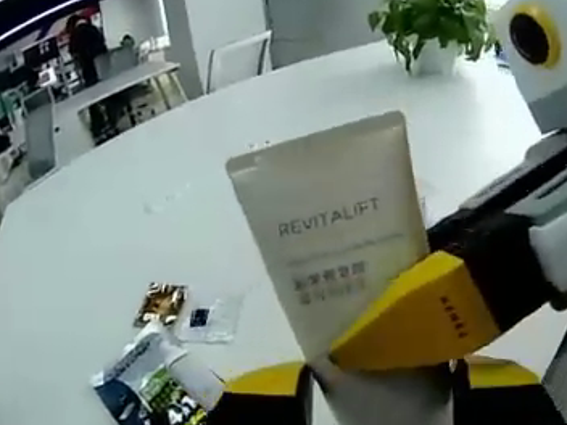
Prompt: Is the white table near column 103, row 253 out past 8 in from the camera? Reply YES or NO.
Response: YES

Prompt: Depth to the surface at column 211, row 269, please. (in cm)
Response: 41.9 cm.

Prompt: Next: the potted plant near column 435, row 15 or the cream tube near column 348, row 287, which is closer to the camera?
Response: Closer: the cream tube

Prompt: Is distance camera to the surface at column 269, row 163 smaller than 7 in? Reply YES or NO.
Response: YES

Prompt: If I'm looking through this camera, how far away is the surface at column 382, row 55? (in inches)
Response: Its depth is about 47.6 in.

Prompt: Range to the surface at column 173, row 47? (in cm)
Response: Close to 289.8 cm.

